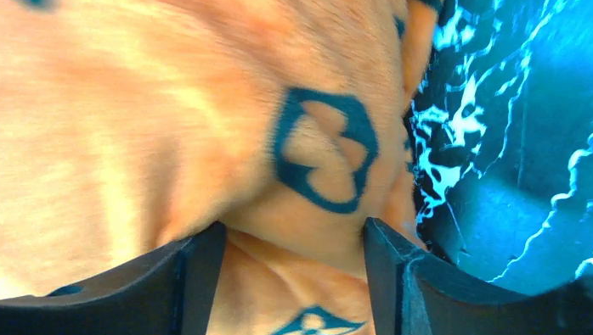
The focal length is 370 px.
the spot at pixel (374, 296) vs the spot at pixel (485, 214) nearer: the spot at pixel (374, 296)
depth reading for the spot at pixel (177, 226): 5 inches
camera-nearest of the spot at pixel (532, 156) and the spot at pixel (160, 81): the spot at pixel (160, 81)
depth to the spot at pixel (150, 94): 5 inches
